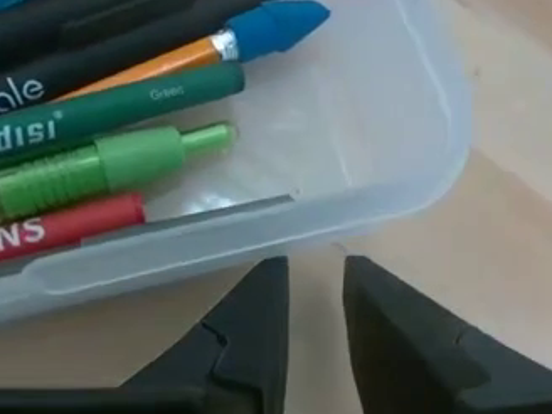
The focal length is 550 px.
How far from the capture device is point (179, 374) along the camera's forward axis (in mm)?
62

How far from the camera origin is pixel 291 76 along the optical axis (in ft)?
0.443

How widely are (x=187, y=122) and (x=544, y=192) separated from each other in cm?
9.2

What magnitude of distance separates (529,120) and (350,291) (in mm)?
83

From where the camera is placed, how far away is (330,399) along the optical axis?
0.376 ft

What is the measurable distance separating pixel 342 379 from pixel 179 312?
1.46 inches

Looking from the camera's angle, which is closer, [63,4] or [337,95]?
[63,4]

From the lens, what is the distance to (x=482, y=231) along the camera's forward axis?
0.439ft

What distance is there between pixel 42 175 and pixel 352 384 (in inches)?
2.96

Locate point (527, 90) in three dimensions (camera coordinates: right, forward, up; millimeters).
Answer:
(70, 151, 32)

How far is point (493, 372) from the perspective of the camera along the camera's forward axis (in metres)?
0.063

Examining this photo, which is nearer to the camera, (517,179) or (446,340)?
(446,340)

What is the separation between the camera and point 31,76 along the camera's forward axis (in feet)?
0.346

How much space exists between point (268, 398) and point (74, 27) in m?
0.081

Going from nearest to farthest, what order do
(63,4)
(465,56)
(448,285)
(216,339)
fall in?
(216,339) → (63,4) → (448,285) → (465,56)

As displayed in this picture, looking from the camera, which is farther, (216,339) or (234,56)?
(234,56)

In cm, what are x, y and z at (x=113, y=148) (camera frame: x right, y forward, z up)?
(-3.2, 10.6, 1.1)

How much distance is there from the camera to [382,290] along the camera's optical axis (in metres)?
0.088

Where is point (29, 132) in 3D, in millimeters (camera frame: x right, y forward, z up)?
(-47, 102, 14)

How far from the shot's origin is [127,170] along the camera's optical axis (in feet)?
0.349

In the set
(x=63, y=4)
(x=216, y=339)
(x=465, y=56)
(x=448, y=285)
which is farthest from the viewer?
(x=465, y=56)

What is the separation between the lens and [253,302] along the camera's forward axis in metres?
0.082

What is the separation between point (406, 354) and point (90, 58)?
0.271 ft
